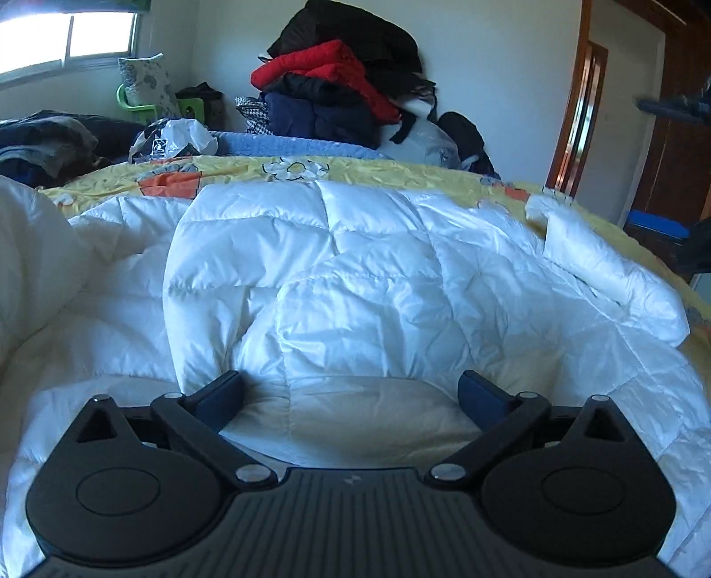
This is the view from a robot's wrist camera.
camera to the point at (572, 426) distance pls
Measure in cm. Depth: 7.0 centimetres.
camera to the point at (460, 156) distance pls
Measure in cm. Somewhere near 150.2 centimetres.
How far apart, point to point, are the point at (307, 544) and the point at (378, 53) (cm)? About 159.2 centimetres, straight-line.
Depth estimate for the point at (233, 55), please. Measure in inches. About 69.5 inches from the camera.
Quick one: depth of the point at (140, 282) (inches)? It's 6.6 inches away.
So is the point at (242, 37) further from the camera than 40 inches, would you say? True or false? true
